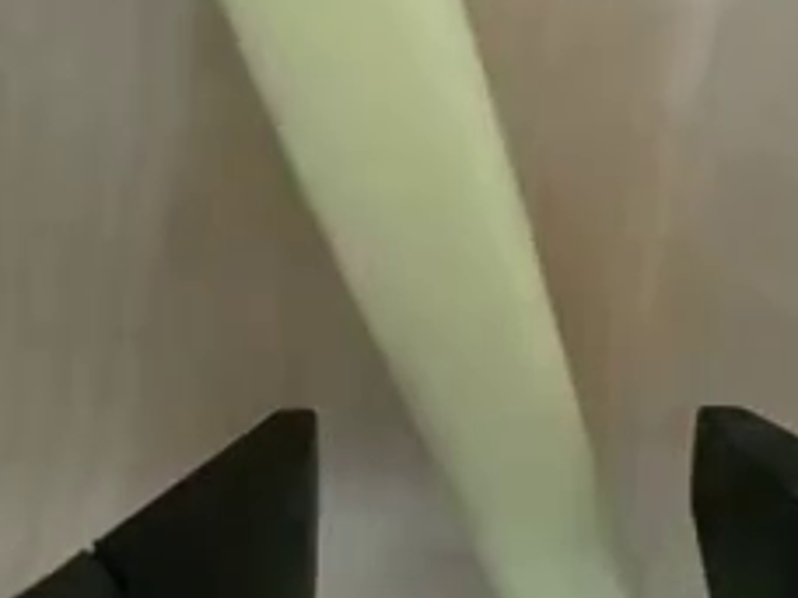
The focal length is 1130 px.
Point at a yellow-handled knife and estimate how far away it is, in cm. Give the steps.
Pixel: (358, 148)
Opposite edges: (347, 283), (528, 216)
Size in pixels = √((528 − 347)² + (283 − 216)²) = 193 px
True size ≈ 1.8 cm
Depth = focal length × true size / size in pixels = 1130 × 1.8 / 193 = 10.5 cm
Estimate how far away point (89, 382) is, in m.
0.110
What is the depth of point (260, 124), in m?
0.106
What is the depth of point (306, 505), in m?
0.091
